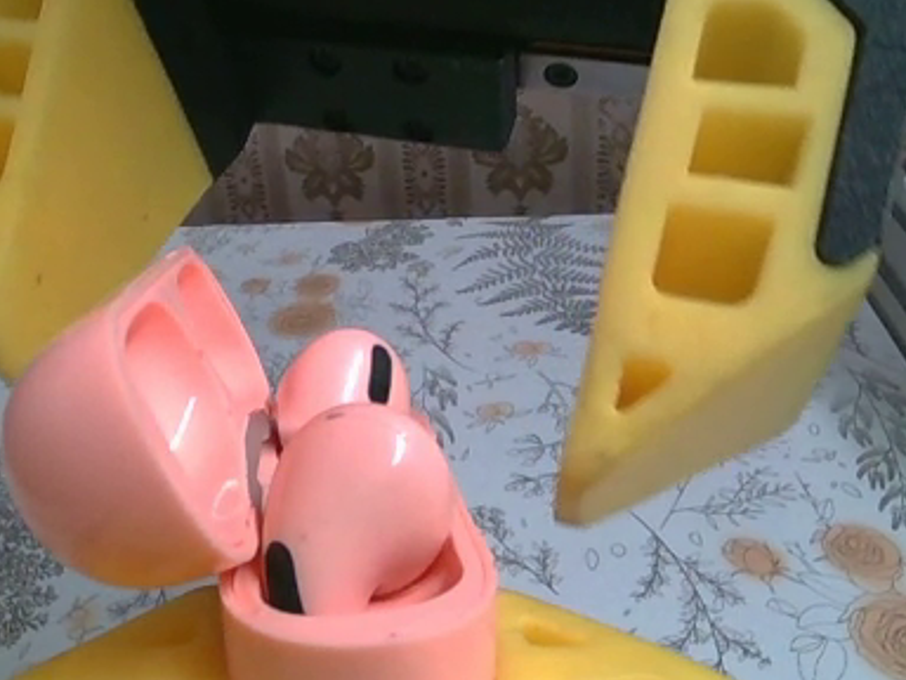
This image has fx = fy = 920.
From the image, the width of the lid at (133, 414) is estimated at 2 centimeters.
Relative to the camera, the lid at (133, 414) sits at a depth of 6 centimeters.
